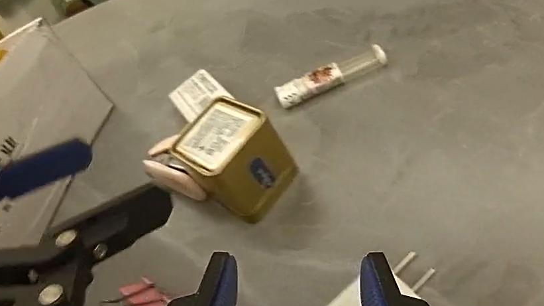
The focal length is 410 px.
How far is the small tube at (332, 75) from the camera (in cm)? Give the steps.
True size ≈ 8.2 cm
Opposite edges: (278, 100), (384, 52)
Size in the image = √((384 − 278)² + (100 − 52)²) = 116 px
Depth = focal length × true size ÷ size in the image = 410 × 8.2 ÷ 116 = 29.0 cm
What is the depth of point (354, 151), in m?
0.25
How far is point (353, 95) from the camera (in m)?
0.27
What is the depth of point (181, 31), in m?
0.43
